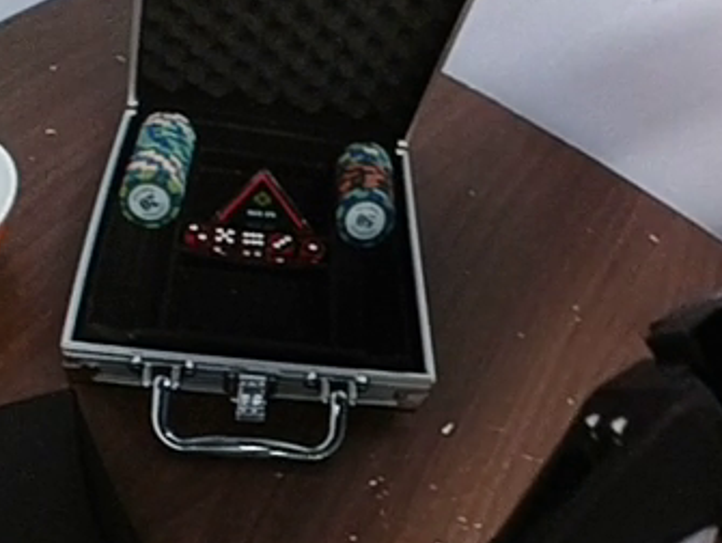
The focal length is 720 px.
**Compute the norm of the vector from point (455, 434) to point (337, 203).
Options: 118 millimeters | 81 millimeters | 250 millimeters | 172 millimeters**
172 millimeters

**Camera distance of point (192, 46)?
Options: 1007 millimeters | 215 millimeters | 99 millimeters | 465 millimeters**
465 millimeters

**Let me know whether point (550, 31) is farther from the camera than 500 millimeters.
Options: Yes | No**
Yes

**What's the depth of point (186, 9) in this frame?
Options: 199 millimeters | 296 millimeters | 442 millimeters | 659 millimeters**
442 millimeters

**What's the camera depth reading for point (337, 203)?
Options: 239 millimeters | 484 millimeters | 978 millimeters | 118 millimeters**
484 millimeters

